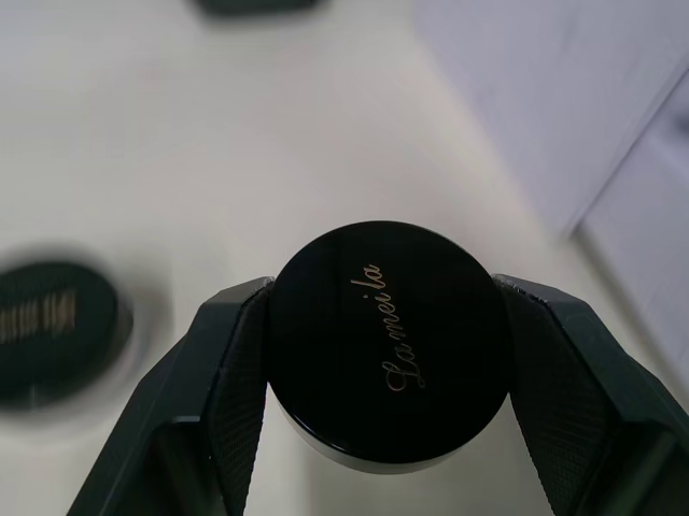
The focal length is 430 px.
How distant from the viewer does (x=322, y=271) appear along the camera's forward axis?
3.48 inches

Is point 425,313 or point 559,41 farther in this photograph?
point 559,41

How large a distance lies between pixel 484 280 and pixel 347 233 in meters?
0.031

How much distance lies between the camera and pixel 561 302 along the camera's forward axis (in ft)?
0.237

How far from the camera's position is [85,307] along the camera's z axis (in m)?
0.126

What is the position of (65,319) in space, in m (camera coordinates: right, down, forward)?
(-0.081, 0.019, 0.124)

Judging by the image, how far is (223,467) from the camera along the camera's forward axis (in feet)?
0.197

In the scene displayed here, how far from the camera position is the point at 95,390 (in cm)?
13.1

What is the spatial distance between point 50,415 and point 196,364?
0.103m

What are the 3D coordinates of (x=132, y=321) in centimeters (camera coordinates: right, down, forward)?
(-6.8, 2.2, 13.6)

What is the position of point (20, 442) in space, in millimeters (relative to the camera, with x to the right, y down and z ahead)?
(-96, 56, 125)

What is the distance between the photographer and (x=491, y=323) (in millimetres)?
84

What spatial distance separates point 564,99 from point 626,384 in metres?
0.139

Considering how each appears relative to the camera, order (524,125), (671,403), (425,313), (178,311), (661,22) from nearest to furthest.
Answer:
(671,403)
(425,313)
(661,22)
(178,311)
(524,125)

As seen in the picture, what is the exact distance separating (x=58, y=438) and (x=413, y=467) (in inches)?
4.42

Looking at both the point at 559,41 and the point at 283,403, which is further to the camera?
the point at 559,41

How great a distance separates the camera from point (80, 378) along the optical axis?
0.399 ft

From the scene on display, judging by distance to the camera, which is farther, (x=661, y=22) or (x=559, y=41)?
(x=559, y=41)

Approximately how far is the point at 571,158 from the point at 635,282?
0.053 meters

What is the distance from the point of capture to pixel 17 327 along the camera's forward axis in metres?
0.121

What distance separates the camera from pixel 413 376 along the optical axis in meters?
0.077

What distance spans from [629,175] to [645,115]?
0.024 metres

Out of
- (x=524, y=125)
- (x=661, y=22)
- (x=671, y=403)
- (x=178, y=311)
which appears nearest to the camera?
(x=671, y=403)
